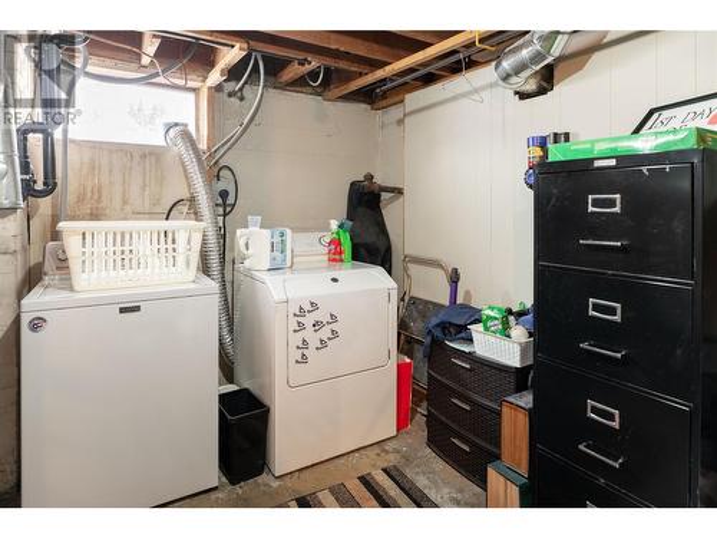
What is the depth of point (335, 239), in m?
2.818
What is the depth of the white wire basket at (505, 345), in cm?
206.2
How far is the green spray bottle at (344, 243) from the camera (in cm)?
285.5
